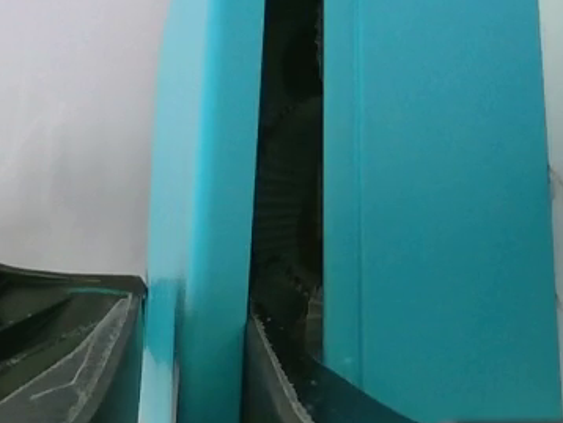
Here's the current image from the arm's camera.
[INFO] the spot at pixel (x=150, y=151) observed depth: 47.4 centimetres
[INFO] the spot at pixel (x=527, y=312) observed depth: 14.5 centimetres
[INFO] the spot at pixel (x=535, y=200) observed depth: 15.3 centimetres
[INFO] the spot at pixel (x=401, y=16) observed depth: 14.7 centimetres
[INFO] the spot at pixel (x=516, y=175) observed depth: 15.2 centimetres
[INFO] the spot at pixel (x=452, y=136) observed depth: 14.7 centimetres
